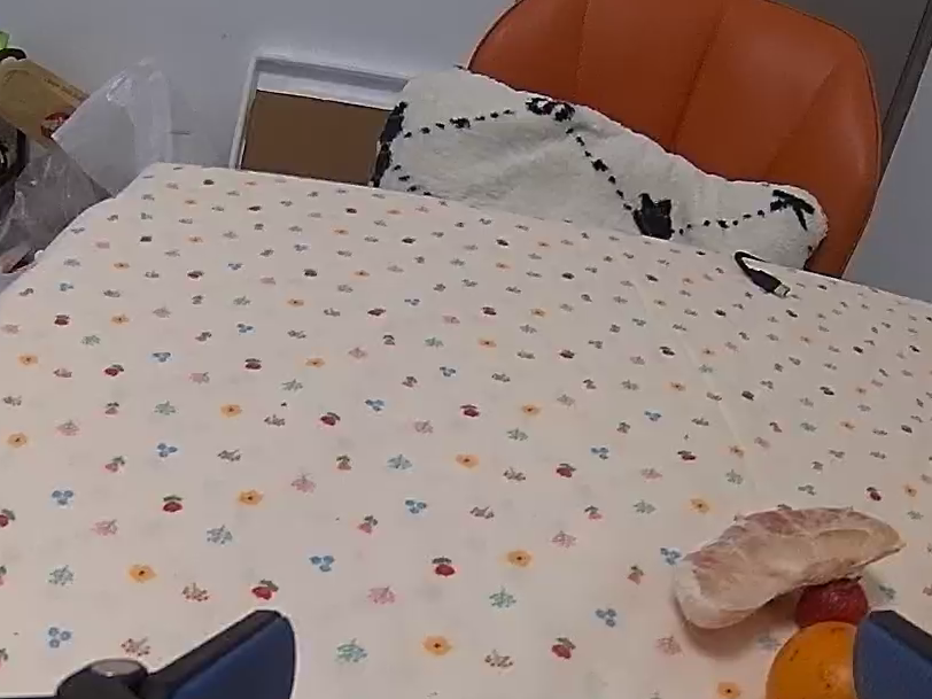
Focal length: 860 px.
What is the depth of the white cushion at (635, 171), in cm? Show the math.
Physical size ~ 46.5 cm
Edges: (385, 120), (824, 210)
Size in pixels = sqrt((824 - 385)**2 + (210 - 120)**2) = 448 px
Distance = focal length * physical size / size in pixels = 860 * 46.5 / 448 = 89.3 cm
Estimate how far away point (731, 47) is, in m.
0.91
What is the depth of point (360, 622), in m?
0.23
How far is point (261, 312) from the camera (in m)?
0.35
